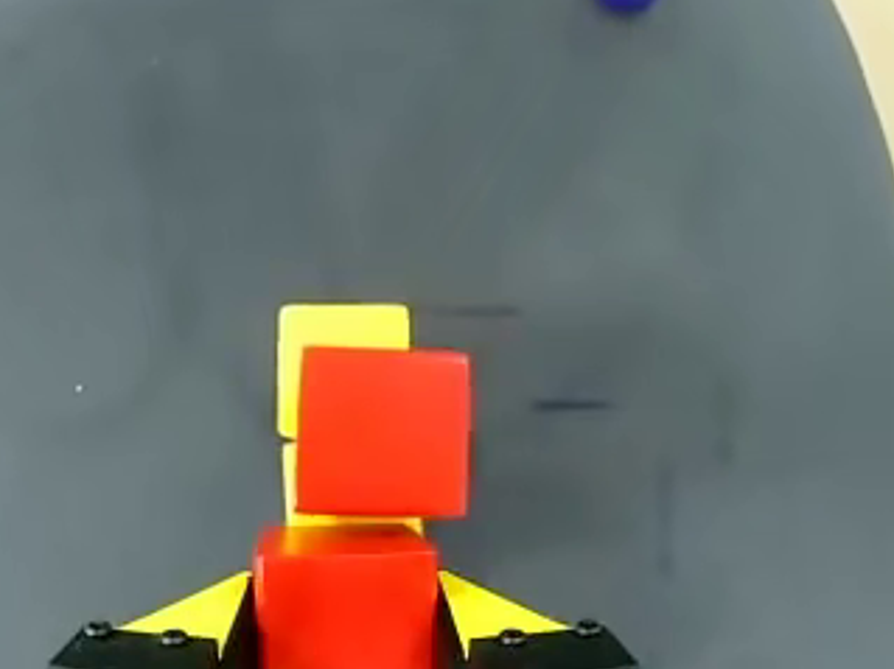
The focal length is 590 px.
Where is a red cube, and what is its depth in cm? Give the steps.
Position in the image: (382, 412)
Endpoints: (298, 432), (469, 432)
Span in the image = 469 - 298 = 171 px
Actual span ≈ 3.0 cm
Distance = focal length * actual span / span in the image = 590 * 3.0 / 171 = 10.4 cm
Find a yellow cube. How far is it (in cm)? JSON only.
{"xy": [306, 323], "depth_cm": 13.3}
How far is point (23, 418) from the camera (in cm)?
21.4
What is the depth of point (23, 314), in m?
0.22
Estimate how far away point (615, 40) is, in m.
0.25
